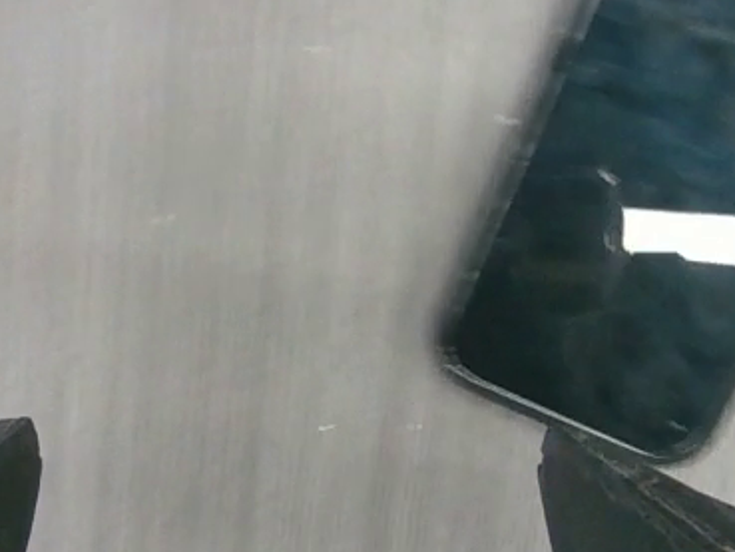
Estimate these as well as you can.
[request] I'd like the distance from the camera to the point at (218, 20).
[reply] 9.7 inches
[request] I'd like the distance from the camera to the point at (387, 433).
[reply] 9.6 inches
[request] I'd like the distance from the camera to the point at (471, 98).
[reply] 9.3 inches
[request] I'd like the distance from the camera to the point at (72, 122).
[reply] 10.1 inches
[request] I'd like the distance from the camera to the point at (148, 154).
[reply] 10.0 inches
[request] I'd like the distance from the camera to the point at (534, 371).
[reply] 9.2 inches
